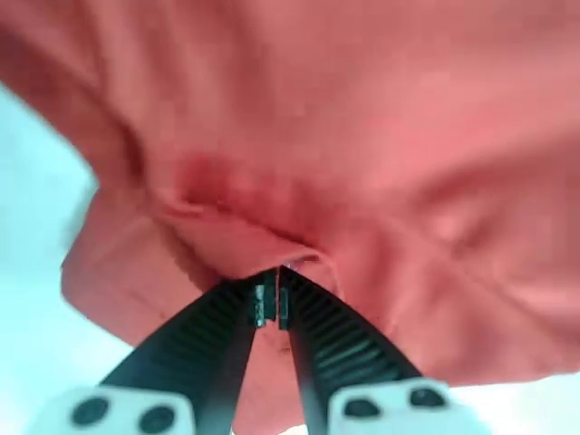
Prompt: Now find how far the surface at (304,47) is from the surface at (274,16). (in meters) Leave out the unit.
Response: 0.010

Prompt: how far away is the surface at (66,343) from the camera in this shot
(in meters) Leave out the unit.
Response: 0.149

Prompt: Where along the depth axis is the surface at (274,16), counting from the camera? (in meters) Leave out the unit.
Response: 0.099

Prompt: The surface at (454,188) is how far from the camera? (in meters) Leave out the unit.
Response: 0.122

